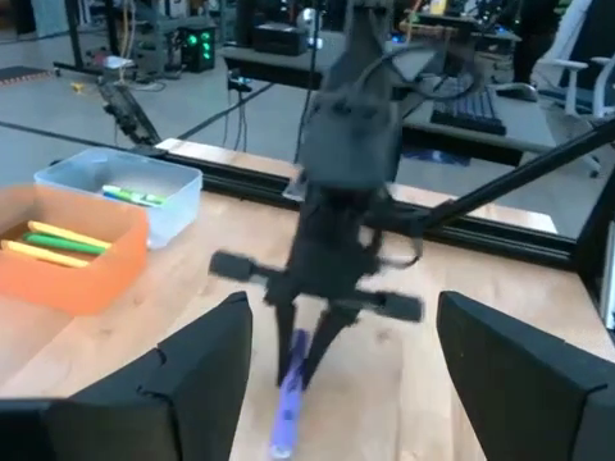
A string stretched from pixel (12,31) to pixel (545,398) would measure 6.45 m.
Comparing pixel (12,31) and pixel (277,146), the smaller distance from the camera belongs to pixel (277,146).
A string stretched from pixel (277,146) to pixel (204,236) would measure 2.53 m.
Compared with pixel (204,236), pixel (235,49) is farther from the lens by 0.43 m.
